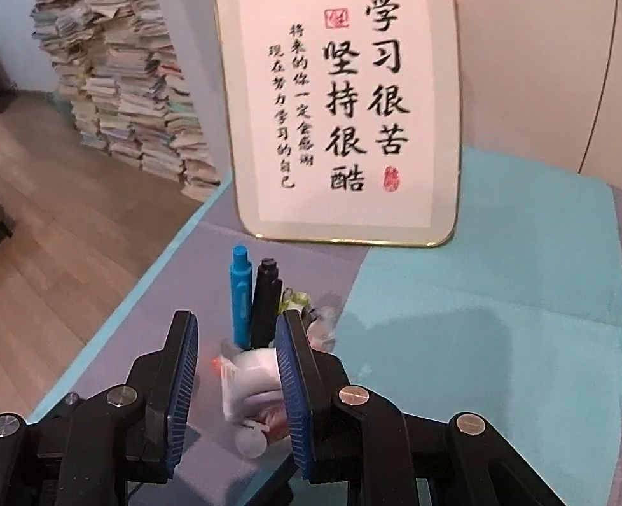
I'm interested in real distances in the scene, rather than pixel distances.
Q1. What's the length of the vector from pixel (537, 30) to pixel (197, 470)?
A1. 0.605 m.

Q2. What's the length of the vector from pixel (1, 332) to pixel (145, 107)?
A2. 0.849 m.

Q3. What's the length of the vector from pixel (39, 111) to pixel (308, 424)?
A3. 2.697 m.

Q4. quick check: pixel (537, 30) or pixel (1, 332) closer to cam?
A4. Pixel (537, 30).

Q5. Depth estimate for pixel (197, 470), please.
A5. 0.228 m.

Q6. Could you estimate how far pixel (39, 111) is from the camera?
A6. 1.942 m.

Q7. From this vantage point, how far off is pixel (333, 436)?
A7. 0.075 m.

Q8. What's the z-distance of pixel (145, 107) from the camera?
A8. 1.054 m.

